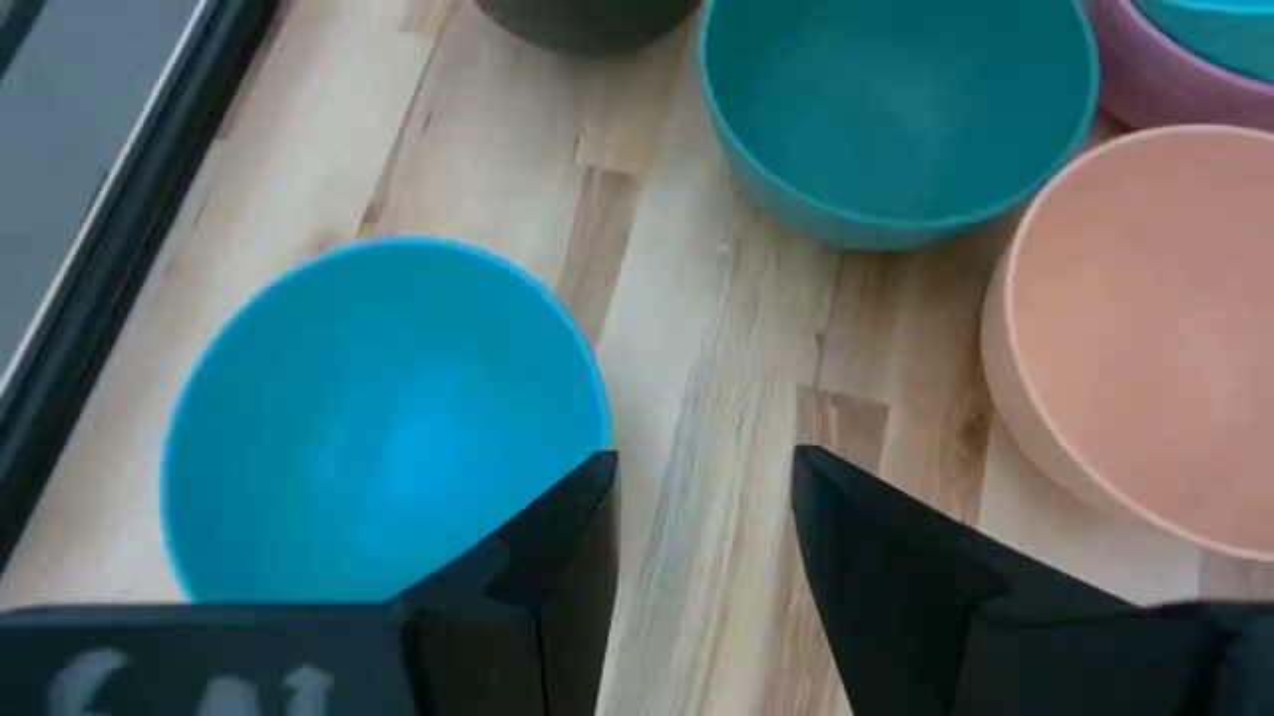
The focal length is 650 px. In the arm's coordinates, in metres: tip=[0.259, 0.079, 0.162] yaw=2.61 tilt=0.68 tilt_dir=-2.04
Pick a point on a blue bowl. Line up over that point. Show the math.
Blue bowl: pixel (379, 430)
Going straight down, the gripper lands at: (688, 540)
Gap right in the image ≈ -0.131 m
Gap up in the image ≈ 0.044 m
Image right, in the arm's axes = (cos(yaw), sin(yaw)) = (cos(2.61), sin(2.61)) = (-0.862, 0.507)
Image up, in the arm's axes = (-sin(yaw), cos(yaw)) = (-0.507, -0.862)
Move = gap right · image right + gap up · image up = -0.131 · (-0.862, 0.507) + 0.044 · (-0.507, -0.862) = (0.091, -0.104) m
Target = tip + move = (0.259, 0.079) + (0.091, -0.104) = (0.350, -0.025) m
Distance to move = √(0.091² + (-0.104)²) = 0.138 m
Lined up to begin with (within 0.02 m)? 0.138 ≥ 0.02, so no
